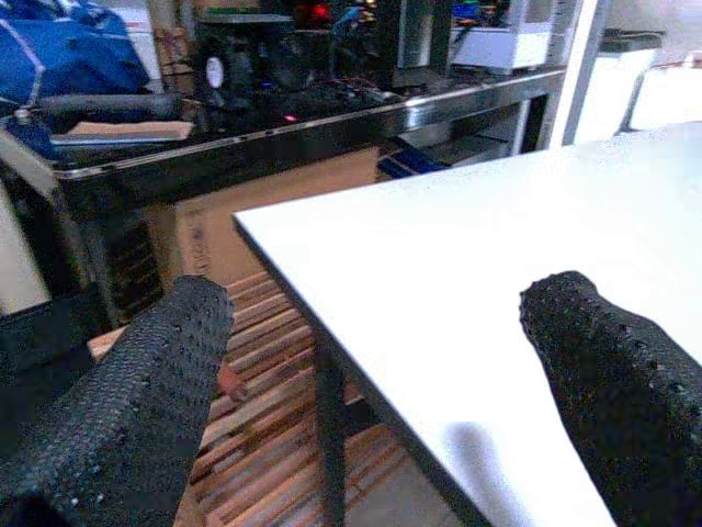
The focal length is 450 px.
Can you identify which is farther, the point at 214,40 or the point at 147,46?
the point at 147,46

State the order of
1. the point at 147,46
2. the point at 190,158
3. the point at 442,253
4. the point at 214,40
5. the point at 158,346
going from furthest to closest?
1. the point at 147,46
2. the point at 214,40
3. the point at 190,158
4. the point at 442,253
5. the point at 158,346

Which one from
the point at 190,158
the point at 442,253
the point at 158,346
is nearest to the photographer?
the point at 158,346

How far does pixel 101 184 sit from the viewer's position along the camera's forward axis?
529mm

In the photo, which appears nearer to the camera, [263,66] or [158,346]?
[158,346]

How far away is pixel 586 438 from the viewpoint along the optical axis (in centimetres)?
8.0

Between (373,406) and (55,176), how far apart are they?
19.28 inches

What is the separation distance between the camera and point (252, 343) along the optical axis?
1.951 feet

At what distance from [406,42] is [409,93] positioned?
94 mm

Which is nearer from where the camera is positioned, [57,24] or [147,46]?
[57,24]

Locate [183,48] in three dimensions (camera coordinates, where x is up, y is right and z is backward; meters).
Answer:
(0.530, -0.422, -1.133)

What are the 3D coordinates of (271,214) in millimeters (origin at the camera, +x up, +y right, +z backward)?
(34, -63, -360)

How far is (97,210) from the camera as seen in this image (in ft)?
1.766

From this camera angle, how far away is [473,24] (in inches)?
44.05

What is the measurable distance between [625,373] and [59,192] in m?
0.596

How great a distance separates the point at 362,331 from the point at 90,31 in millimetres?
843

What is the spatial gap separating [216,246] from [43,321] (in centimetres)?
53.3

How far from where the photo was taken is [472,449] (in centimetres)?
17.0

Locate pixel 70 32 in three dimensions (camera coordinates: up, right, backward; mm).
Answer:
(382, -474, -758)

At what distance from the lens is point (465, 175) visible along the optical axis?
0.439m

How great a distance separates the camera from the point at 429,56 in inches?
35.27

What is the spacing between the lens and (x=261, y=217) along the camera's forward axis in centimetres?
35.4
